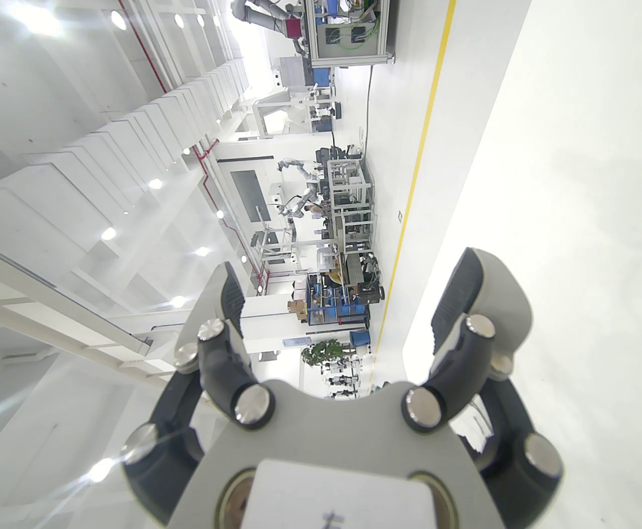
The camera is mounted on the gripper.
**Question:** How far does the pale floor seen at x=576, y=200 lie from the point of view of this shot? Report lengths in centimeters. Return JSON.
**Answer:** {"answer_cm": 20.6}

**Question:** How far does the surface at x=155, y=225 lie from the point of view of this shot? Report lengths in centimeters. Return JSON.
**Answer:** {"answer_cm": 437.2}

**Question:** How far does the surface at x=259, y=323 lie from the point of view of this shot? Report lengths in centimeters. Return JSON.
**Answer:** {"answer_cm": 578.7}

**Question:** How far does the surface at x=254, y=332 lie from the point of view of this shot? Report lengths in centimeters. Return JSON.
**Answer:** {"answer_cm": 564.5}

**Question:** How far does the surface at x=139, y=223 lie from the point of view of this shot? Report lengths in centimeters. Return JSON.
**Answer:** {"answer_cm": 440.7}

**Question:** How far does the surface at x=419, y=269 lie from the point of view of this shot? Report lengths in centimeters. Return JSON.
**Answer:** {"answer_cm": 236.6}

